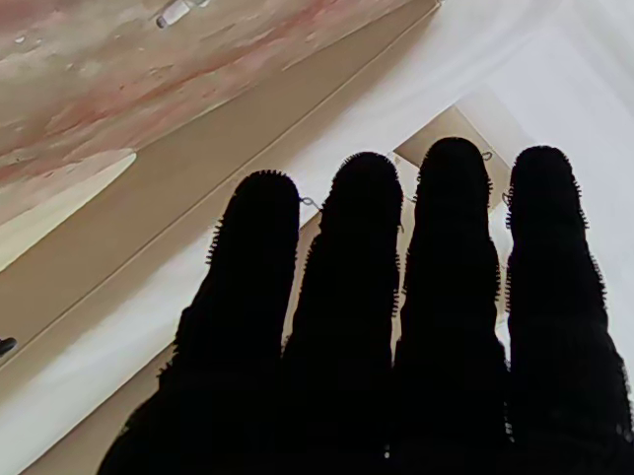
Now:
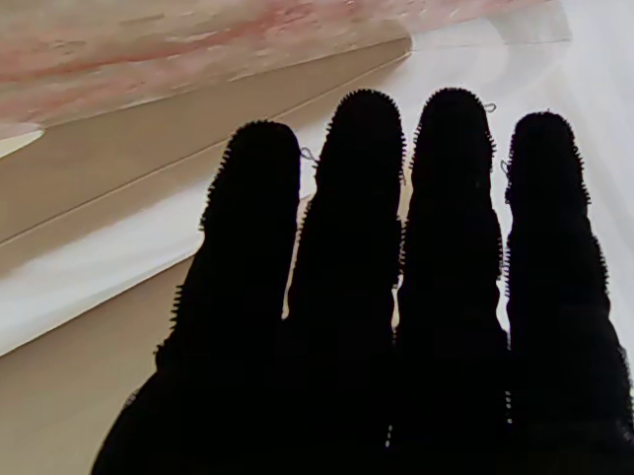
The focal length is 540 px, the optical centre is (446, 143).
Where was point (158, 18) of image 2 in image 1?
[229, 28]
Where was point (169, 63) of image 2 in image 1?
[235, 66]
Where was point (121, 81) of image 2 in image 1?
[198, 92]
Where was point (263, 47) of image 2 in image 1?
[312, 31]
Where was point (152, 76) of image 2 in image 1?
[222, 81]
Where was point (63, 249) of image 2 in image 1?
[188, 251]
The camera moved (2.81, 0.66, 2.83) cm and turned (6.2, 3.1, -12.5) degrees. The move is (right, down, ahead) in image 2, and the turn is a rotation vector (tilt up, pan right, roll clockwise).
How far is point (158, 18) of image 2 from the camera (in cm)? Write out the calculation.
Match in image 1: (229, 28)
Lens distortion: small
With the camera's turn undone = (229, 28) rotated by (-6.2, -3.1, 12.5) degrees = (224, 39)
Shift in x = 224 - 158 = 66 px
Pixels from centre = 224 - 446 = -222 px
Depth = (focal length * move right - pixels from centre * move ahead) / shift = (540 * 2.81 - (-222) * 2.83) / 66 = (1517.4 - (-628.26)) / 66 = 2145.66 / 66 = 32.5 cm
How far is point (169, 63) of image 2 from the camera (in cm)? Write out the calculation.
Match in image 1: (235, 66)
Lens distortion: small
With the camera's turn undone = (235, 66) rotated by (-6.2, -3.1, 12.5) degrees = (220, 76)
Shift in x = 220 - 169 = 51 px
Pixels from centre = 220 - 446 = -226 px
Depth = (focal length * move right - pixels from centre * move ahead) / shift = (540 * 2.81 - (-226) * 2.83) / 51 = (1517.4 - (-639.58)) / 51 = 2156.98 / 51 = 42.3 cm
